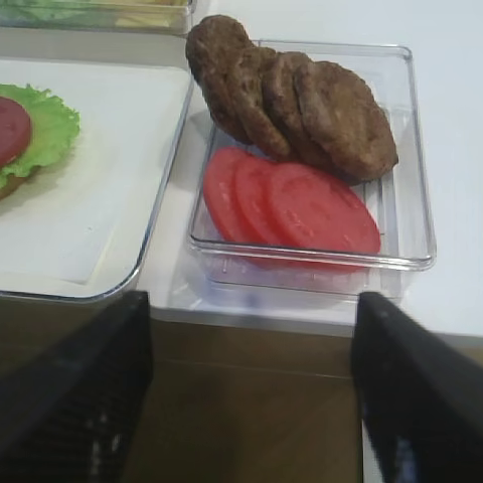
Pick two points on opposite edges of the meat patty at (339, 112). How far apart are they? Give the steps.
True size ~ 8.9 cm
Edges: (311, 63), (377, 177)
Size in the image = sqrt((377 - 311)**2 + (177 - 63)**2) = 132 px
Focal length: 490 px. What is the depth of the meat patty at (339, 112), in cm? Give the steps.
Distance = focal length * true size / size in the image = 490 * 8.9 / 132 = 33.0 cm
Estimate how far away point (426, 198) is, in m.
0.34
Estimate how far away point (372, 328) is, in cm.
11.9
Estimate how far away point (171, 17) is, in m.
0.41
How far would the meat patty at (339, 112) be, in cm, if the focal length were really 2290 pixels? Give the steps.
Distance = focal length * true size / size in the image = 2290 * 8.9 / 132 = 154.4 cm
